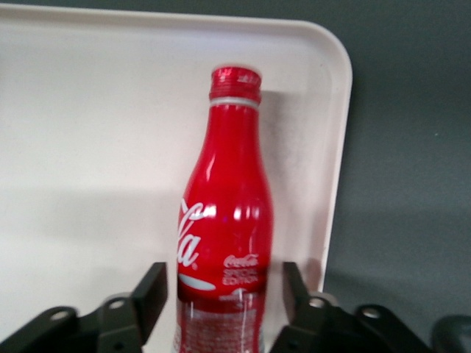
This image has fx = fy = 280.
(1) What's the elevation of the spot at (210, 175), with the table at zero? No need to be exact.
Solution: Around 0.05 meters
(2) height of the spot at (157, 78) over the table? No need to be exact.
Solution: Around 0.00 meters
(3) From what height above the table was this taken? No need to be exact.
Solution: Around 0.19 meters
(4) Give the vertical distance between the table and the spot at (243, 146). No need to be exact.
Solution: Around 0.04 meters
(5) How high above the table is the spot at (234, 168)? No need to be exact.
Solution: Around 0.04 meters
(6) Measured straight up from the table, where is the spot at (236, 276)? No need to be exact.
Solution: Around 0.05 meters
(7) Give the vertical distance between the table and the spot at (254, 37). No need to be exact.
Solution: Around 0.00 meters
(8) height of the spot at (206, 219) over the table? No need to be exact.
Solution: Around 0.05 meters
